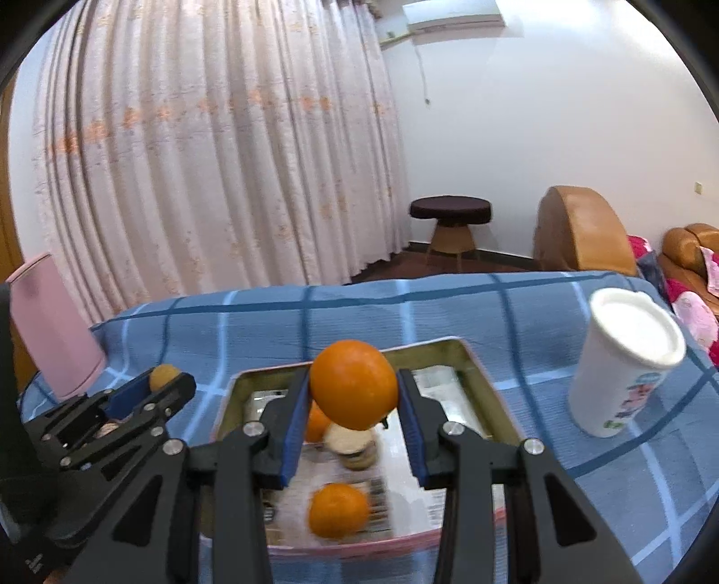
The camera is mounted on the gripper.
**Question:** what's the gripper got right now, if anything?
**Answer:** It's holding an orange between its two fingers.

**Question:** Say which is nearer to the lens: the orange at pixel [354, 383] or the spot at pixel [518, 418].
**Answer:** the orange at pixel [354, 383]

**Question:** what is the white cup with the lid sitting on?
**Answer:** It's on the blue checked cloth.

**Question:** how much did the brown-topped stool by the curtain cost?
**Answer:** Can't tell the stool's price from a photo.

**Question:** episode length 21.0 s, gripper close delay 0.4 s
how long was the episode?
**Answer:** 21.0 s

